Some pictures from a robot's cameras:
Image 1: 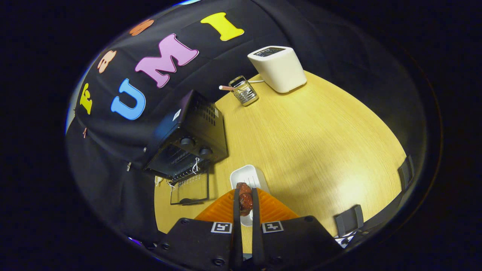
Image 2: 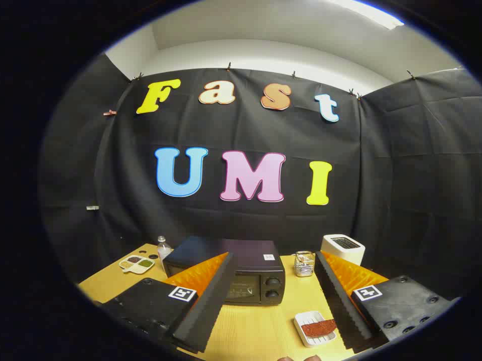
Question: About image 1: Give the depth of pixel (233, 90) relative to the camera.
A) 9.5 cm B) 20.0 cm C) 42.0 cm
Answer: C

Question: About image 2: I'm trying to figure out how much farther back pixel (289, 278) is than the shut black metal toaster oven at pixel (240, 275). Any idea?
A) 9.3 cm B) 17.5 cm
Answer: B

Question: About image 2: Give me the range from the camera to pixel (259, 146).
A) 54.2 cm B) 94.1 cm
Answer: B

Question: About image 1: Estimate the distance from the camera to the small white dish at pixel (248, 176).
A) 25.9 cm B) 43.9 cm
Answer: A

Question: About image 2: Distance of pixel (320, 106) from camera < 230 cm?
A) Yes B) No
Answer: A

